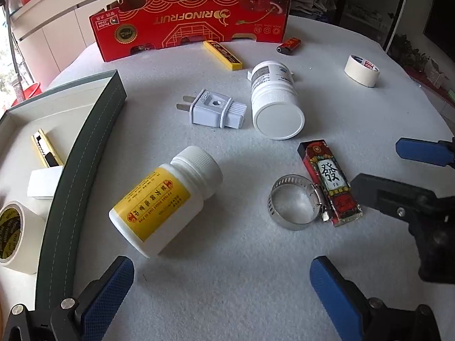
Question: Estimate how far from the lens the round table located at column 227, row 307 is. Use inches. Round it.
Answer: 4 inches

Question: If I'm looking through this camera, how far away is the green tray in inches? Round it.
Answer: 5 inches

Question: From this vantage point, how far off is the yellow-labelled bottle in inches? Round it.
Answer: 4 inches

